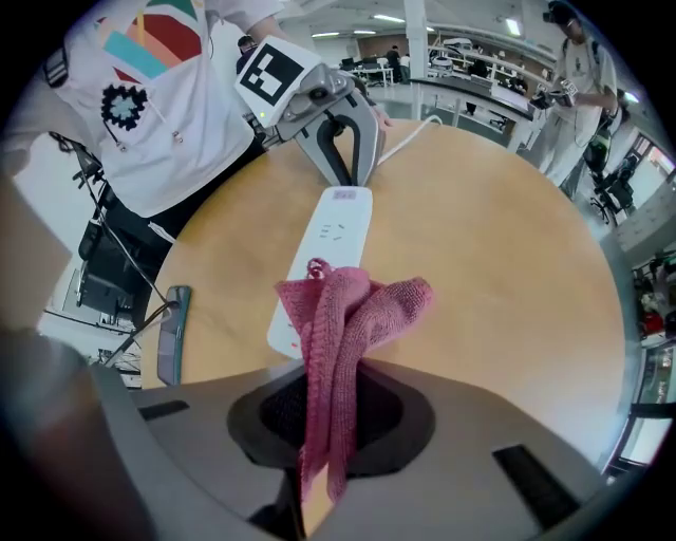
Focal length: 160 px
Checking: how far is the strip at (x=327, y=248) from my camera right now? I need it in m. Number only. 0.144
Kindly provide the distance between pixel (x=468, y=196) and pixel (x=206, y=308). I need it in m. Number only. 0.388
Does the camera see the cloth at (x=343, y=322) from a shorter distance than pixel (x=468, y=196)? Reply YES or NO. YES
